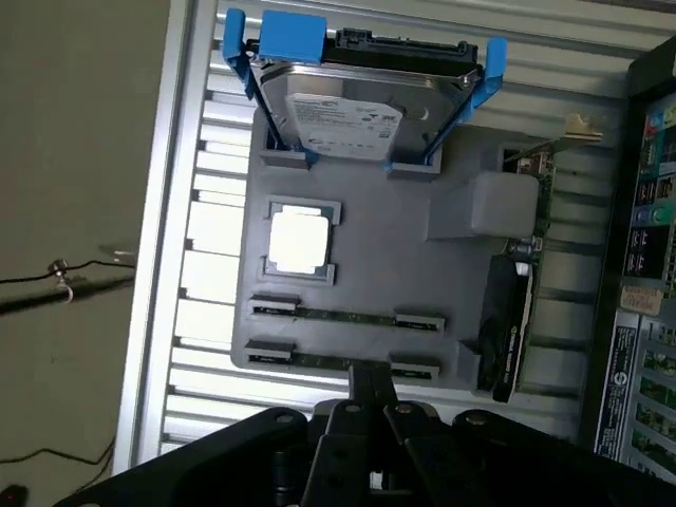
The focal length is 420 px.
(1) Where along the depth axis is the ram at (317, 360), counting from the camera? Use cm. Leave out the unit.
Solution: 32.6
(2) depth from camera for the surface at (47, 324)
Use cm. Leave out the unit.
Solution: 117.0
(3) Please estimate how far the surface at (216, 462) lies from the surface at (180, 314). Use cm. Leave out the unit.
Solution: 26.9
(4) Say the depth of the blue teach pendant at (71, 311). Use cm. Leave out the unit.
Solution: Not found.
